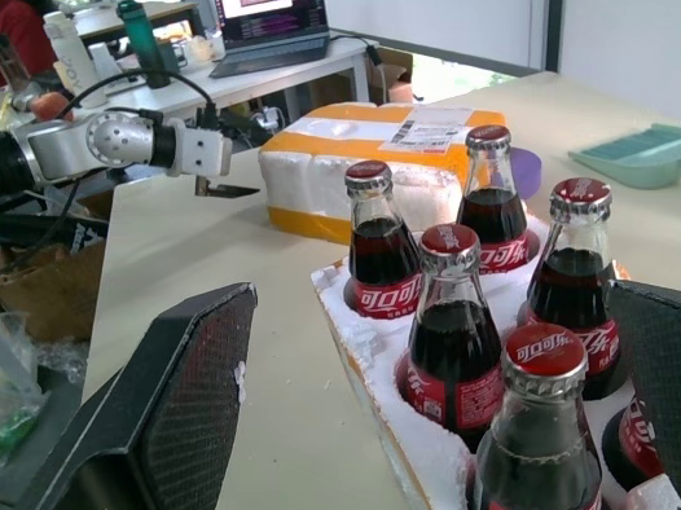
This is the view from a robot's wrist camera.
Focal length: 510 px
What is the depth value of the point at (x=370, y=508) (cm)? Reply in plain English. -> Around 30.7 cm.
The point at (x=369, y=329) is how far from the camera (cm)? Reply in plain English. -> Roughly 30.9 cm from the viewpoint.
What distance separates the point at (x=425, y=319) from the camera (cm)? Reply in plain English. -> Its depth is about 23.9 cm.
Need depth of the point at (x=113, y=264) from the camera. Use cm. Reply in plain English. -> It's roughly 63.1 cm from the lens.
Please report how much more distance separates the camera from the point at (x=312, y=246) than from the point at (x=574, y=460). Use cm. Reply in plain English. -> 40.8 cm more distance.
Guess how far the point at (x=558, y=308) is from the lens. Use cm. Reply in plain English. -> Roughly 25.6 cm.
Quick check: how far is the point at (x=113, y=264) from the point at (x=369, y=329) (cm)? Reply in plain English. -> The distance is about 43.9 cm.
